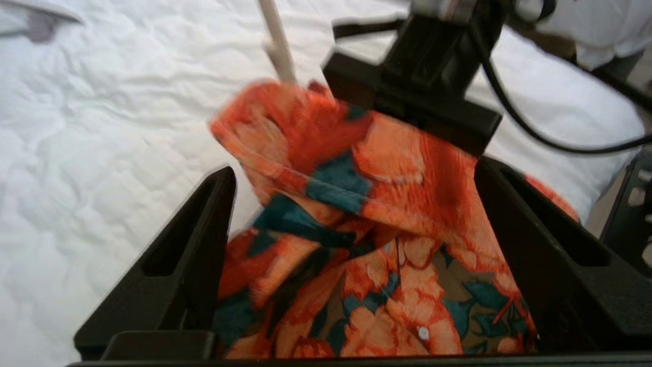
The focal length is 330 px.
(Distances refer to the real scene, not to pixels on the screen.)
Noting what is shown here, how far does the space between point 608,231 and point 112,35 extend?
2.692ft

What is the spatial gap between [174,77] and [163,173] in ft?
0.532

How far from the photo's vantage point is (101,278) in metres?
0.411

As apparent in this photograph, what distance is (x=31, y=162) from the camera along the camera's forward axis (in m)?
0.466

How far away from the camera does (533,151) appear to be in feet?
1.616

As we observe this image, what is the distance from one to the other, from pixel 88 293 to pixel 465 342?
0.465 meters

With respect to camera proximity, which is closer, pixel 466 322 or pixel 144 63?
pixel 466 322

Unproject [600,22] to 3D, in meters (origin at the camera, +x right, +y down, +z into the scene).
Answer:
(0.679, -0.406, 0.828)

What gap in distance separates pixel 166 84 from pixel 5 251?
1.004 ft

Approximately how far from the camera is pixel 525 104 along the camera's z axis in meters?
0.517

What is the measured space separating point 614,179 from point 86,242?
0.762 m

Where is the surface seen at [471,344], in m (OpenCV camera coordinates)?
(0.173, 0.192, 0.399)

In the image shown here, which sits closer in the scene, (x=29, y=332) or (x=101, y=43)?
(x=29, y=332)

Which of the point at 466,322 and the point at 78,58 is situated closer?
the point at 466,322

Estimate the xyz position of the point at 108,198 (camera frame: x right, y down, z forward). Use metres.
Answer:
(-0.299, 0.017, 0.446)

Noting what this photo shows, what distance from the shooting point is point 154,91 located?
0.506 m

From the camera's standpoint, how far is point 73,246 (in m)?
0.425

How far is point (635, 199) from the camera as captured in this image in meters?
0.486

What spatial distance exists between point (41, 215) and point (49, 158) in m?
0.085

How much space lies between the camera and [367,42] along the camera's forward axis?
0.540 m

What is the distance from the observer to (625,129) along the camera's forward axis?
1.710 feet
